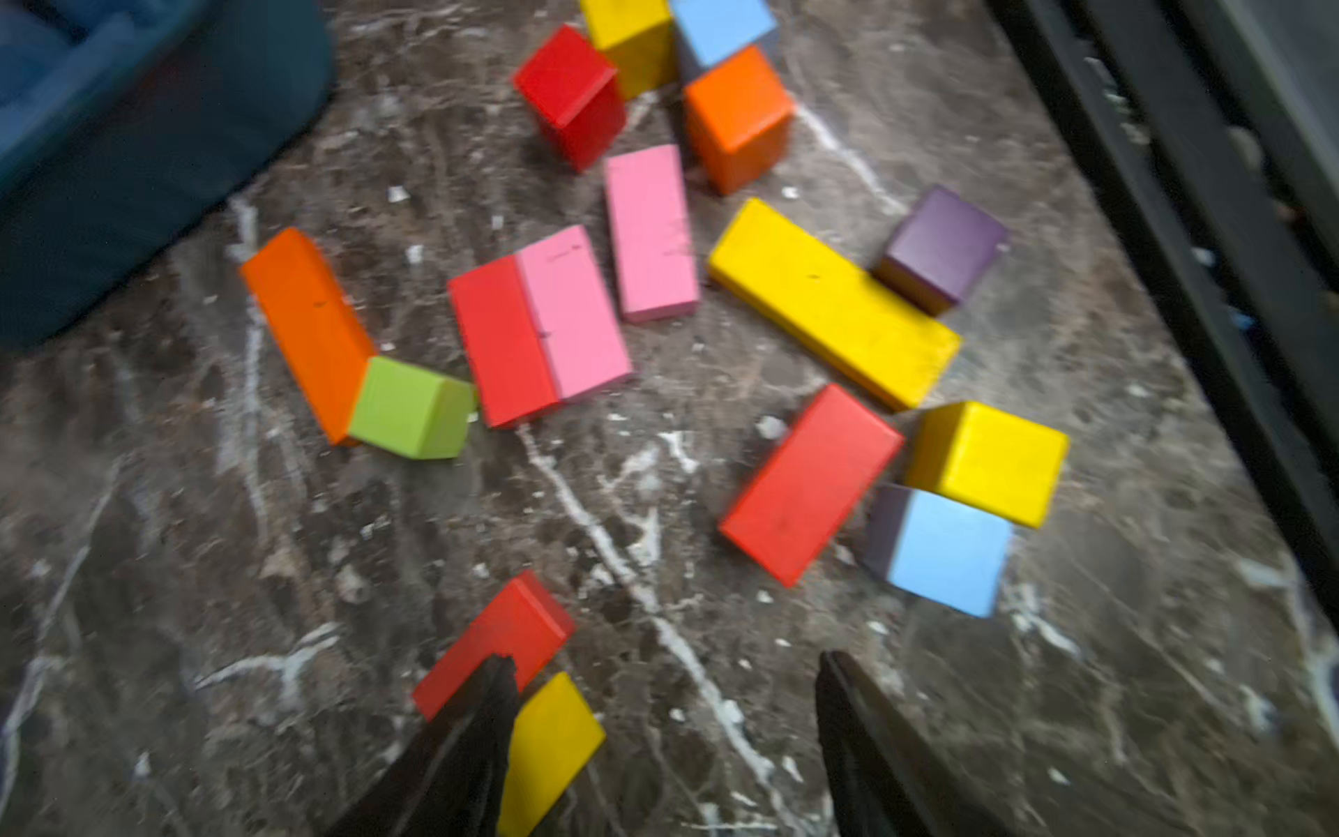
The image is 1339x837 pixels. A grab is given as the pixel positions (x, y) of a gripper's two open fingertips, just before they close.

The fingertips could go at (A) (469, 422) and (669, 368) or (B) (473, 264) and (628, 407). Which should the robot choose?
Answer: B

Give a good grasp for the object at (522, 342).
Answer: [[498, 243], [602, 429]]

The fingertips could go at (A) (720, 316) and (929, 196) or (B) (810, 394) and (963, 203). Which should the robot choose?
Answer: A

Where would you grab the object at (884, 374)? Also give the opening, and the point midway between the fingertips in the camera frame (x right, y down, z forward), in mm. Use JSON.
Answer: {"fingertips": [[758, 354], [921, 176]], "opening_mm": 88, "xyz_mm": [69, -50, 179]}

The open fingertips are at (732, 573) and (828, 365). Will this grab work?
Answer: Yes

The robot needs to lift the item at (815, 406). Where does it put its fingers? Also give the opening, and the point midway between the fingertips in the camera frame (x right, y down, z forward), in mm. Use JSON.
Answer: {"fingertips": [[752, 595], [829, 361]], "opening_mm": 86, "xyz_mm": [50, 25, 175]}

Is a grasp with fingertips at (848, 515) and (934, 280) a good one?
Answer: No

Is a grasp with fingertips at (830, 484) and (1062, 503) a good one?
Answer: No

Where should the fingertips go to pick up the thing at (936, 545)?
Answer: [[877, 610], [1006, 391]]

